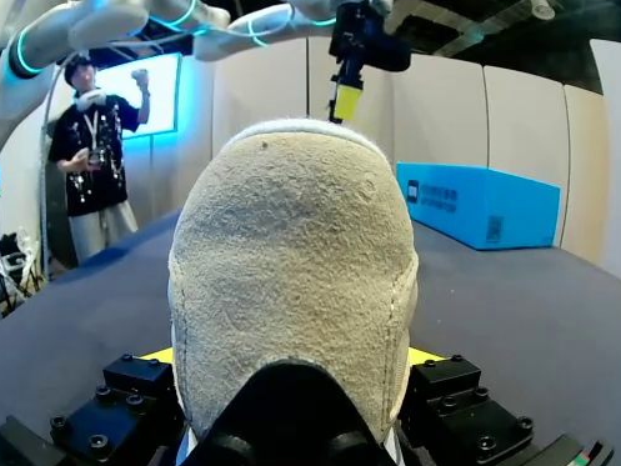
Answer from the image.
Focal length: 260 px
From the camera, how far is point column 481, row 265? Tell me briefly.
I'd estimate 324 mm.
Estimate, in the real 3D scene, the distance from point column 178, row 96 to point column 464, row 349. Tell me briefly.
2106 mm or so.
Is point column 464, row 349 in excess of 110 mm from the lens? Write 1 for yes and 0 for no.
1
